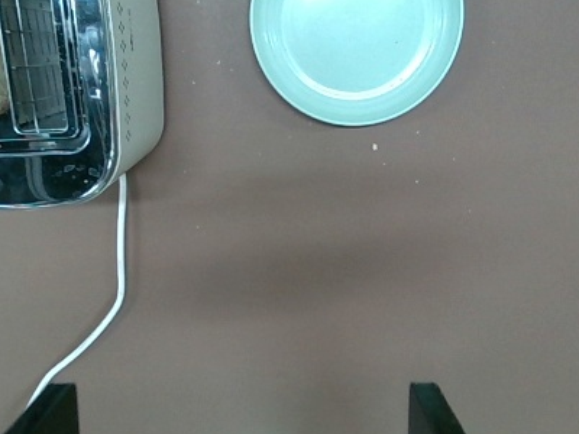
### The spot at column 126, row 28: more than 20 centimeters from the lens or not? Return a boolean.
True

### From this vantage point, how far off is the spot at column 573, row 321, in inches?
25.0

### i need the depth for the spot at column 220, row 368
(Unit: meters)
0.646

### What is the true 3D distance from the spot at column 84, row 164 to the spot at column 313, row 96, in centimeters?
24.0

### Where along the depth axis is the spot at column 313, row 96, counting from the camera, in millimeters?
540

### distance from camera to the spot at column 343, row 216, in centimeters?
59.2

